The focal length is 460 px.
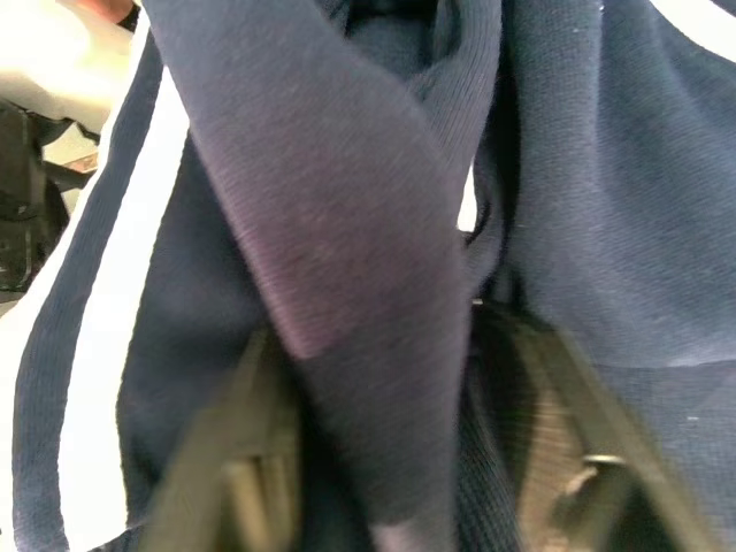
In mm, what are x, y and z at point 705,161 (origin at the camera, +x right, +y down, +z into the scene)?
(68, -22, 89)

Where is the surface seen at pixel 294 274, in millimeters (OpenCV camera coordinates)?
(-9, 0, 63)

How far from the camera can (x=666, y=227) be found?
89mm

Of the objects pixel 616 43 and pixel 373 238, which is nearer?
pixel 373 238

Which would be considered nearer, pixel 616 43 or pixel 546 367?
pixel 546 367

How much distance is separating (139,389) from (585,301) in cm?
8.3

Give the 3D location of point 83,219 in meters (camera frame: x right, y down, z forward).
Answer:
(-0.056, -0.011, 0.091)

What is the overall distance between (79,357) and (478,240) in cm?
7.5

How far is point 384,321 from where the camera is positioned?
0.062 metres

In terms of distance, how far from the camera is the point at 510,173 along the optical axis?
8.7cm

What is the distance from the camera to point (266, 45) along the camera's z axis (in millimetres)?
64

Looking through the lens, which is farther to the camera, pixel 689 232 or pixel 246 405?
pixel 689 232

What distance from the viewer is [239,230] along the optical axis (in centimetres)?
6.5

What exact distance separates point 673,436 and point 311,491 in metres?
0.072

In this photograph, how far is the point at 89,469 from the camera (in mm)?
73

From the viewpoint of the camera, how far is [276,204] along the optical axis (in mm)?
63

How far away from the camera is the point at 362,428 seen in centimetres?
6.4

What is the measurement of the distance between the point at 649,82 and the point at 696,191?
24mm

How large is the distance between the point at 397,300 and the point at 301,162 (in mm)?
23

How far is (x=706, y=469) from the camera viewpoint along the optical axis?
0.091m

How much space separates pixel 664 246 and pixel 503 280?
32 millimetres
